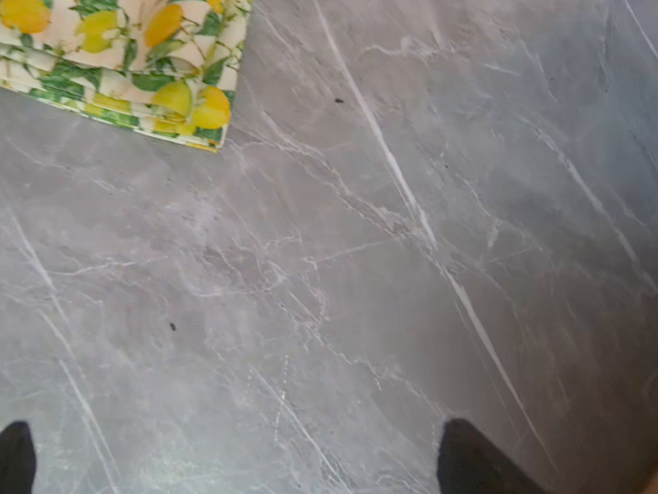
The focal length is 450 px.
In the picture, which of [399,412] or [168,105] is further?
[399,412]

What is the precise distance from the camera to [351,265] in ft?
0.873

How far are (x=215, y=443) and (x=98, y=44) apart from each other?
7.71 inches

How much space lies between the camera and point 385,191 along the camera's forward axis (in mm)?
276

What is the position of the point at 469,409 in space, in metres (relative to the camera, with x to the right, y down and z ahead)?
(0.077, 0.086, 0.295)

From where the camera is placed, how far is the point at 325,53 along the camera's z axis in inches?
10.33

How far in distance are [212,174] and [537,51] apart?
0.241 meters

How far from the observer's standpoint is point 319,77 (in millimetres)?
261

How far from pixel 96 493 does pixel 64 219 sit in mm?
123

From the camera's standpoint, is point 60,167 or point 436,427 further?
point 436,427

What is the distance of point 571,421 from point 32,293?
32.2 centimetres

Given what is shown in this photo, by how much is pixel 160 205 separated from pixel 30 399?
0.105 meters

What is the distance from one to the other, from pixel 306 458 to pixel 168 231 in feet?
0.438

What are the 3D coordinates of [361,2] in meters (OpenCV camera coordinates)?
(0.019, -0.143, 0.273)

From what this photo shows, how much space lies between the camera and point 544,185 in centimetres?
32.4

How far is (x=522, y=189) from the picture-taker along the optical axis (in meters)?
0.317

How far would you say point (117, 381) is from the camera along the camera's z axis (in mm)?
213

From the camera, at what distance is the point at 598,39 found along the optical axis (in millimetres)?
351

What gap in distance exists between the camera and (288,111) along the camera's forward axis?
0.252 metres

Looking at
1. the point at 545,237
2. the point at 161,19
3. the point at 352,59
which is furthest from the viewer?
the point at 545,237

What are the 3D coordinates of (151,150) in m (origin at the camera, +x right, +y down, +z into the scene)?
(-0.094, -0.048, 0.220)

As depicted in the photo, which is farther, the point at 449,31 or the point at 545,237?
the point at 545,237

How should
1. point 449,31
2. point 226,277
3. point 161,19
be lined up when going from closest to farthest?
1. point 161,19
2. point 226,277
3. point 449,31
